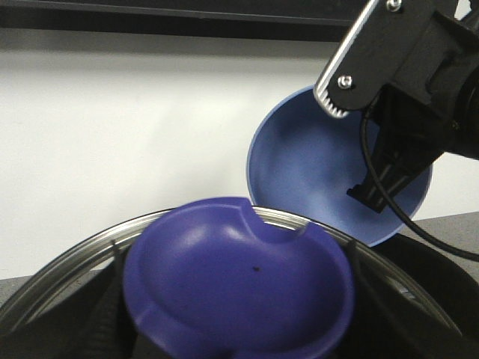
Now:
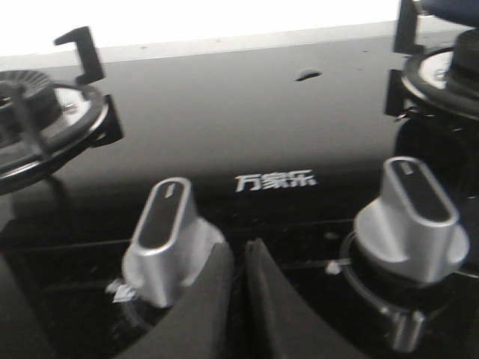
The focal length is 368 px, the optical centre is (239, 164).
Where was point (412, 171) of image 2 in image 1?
out of view
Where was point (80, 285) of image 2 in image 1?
out of view
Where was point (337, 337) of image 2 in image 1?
on the gripper
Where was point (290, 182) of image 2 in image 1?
out of view
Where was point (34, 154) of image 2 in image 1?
out of view
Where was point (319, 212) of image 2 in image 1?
out of view
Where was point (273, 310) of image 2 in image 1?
on the gripper
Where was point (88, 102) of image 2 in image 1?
out of view
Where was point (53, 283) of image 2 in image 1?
out of view
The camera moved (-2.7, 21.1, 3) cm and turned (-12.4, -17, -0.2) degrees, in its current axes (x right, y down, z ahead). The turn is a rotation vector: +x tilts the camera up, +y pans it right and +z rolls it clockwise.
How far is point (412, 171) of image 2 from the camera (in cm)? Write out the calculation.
In image 1: out of view, so can't triangulate
Depth ≈ 14.8 cm
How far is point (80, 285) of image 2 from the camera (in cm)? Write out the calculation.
In image 1: out of view, so can't triangulate
Depth ≈ 17.1 cm
